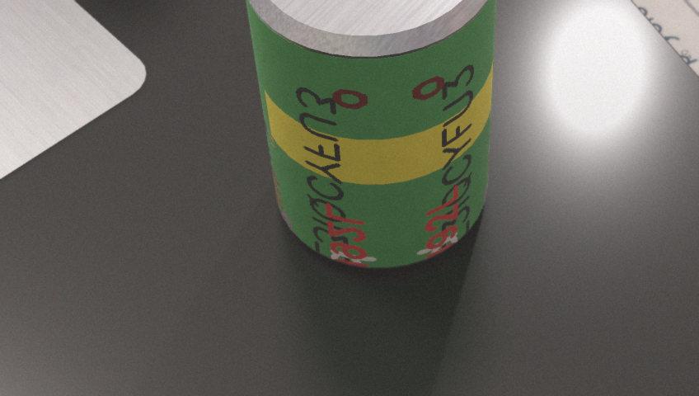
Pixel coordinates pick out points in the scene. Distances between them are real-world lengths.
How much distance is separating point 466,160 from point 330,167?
4.5 centimetres

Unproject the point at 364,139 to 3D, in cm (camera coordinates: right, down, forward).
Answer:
(0.4, -1.7, 39.9)

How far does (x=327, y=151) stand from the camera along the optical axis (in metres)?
0.407

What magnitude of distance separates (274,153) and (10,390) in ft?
0.373

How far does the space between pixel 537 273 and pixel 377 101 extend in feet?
0.332

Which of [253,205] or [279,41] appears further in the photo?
[253,205]

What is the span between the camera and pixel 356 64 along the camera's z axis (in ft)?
1.225

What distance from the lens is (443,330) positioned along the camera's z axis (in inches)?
17.33

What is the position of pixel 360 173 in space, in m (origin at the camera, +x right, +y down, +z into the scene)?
(0.003, -0.007, 0.411)

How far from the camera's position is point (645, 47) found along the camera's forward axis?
20.14 inches

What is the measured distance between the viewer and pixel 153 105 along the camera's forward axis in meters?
0.507

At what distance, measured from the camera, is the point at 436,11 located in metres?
0.374

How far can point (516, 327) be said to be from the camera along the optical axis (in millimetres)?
439

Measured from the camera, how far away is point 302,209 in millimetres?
442

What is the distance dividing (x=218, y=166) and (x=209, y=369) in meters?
0.084

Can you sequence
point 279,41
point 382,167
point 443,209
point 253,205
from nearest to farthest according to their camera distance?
point 279,41
point 382,167
point 443,209
point 253,205

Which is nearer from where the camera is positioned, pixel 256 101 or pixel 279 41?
pixel 279 41

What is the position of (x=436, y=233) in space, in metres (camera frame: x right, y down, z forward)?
(0.028, 0.012, 0.443)

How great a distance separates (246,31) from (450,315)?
0.498ft

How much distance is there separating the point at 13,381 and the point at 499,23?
0.226 metres

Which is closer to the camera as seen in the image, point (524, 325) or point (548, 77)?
point (524, 325)

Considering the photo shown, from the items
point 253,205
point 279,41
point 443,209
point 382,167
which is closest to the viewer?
point 279,41

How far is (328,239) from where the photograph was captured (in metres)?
0.445
